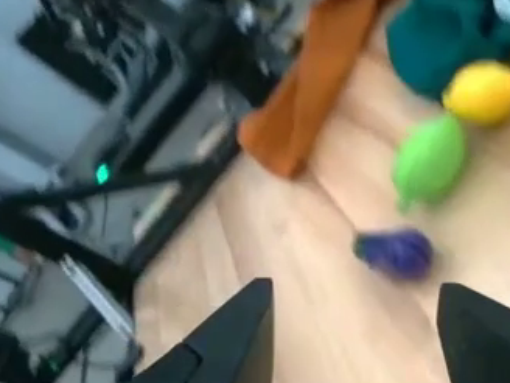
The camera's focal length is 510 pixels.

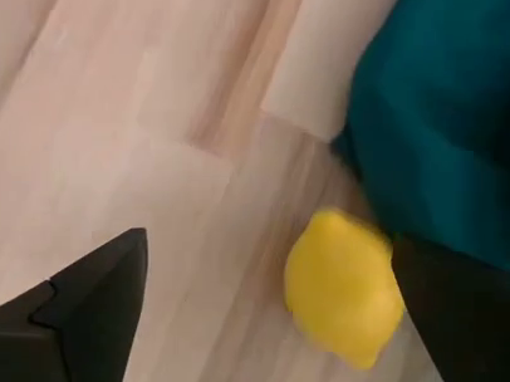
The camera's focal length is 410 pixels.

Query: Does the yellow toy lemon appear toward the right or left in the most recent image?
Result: right
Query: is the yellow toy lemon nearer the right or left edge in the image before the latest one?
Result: right
